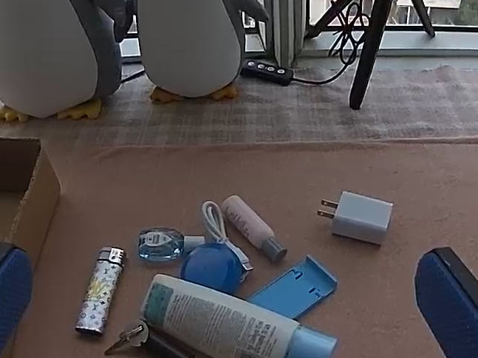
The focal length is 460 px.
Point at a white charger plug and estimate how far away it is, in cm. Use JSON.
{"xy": [360, 217], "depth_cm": 36.1}
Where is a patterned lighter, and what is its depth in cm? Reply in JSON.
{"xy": [100, 291], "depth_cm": 33.7}
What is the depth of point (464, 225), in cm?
36.4
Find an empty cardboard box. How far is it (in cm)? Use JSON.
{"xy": [43, 187], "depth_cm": 39.2}
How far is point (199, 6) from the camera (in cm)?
48.1
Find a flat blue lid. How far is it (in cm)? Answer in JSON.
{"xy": [294, 287], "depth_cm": 33.6}
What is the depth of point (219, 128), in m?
0.51
